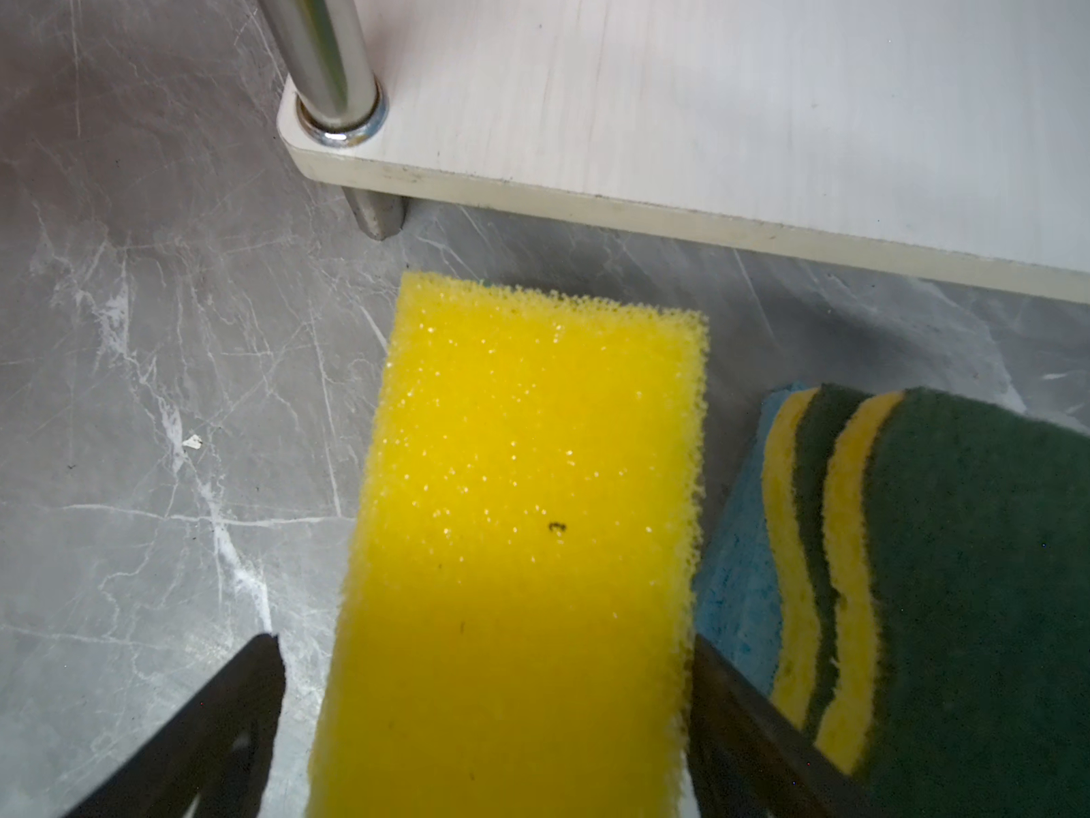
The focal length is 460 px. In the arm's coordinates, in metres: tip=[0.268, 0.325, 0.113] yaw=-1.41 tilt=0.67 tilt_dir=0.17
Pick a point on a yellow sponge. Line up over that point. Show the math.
Yellow sponge: pixel (510, 683)
Where the gripper would land: (479, 659)
Offset right in the image ≈ 0.007 m
Offset up in the image ≈ -0.002 m
Image right, in the arm's axes = (cos(yaw), sin(yaw)) = (cos(-1.41), sin(-1.41)) = (0.160, -0.987)
Image up, in the arm's axes = (-sin(yaw), cos(yaw)) = (0.987, 0.160)
Move = offset right × image right + offset up × image up = 0.007 × (0.160, -0.987) + (-0.002) × (0.987, 0.160) = (-0.001, -0.007) m
Goal = tip + move = (0.268, 0.325) + (-0.001, -0.007) = (0.267, 0.318) m
Distance to move = √((-0.001)² + (-0.007)²) = 0.007 m
Lined up to begin with (within 0.02 m)? 0.007 < 0.02, so yes
